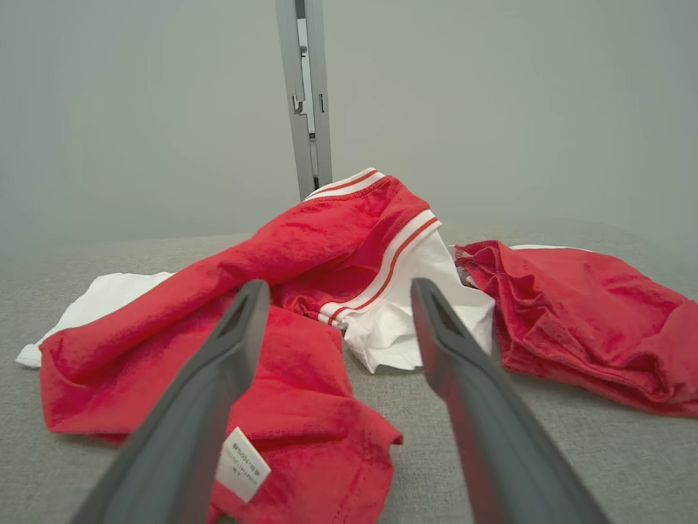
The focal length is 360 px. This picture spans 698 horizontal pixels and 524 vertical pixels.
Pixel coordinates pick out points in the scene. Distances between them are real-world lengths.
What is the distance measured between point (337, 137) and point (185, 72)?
32.9 cm

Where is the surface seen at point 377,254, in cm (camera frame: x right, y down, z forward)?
(2.3, -0.6, 29.5)

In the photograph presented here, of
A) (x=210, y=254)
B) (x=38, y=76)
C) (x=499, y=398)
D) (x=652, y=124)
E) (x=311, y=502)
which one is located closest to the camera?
(x=499, y=398)

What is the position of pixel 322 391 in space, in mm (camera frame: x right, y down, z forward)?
(-15, 72, 197)

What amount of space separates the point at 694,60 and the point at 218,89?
3.096ft

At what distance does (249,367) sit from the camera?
85 millimetres

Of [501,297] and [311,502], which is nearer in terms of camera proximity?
[311,502]

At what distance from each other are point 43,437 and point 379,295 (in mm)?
253

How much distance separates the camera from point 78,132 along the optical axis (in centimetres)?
72.5

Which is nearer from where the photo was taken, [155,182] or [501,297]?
[501,297]

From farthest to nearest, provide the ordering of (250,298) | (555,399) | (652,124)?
(652,124), (555,399), (250,298)

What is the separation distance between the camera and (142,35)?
2.126 ft

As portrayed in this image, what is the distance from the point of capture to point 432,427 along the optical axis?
21.5 cm

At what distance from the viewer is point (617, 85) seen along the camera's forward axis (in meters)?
0.726

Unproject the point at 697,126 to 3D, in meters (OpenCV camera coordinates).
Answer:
(0.735, -0.284, 0.765)

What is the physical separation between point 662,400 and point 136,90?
2.927 feet

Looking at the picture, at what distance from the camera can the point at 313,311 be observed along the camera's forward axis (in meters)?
0.279

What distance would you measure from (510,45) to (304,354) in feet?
2.440

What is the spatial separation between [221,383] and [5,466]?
238mm

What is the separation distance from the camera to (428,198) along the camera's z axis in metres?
0.831

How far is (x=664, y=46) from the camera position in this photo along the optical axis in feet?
2.268

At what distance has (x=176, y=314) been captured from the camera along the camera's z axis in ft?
0.790
